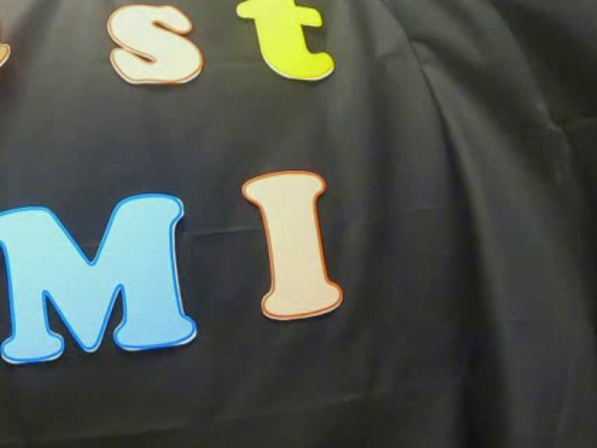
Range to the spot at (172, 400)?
The camera is 74.4 centimetres from the spot at (172, 400).
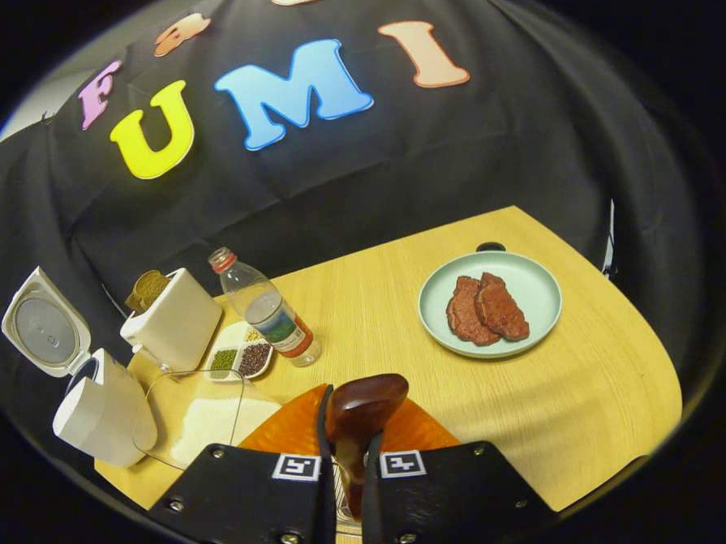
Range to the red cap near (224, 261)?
The camera is 27.3 centimetres from the red cap near (224, 261).
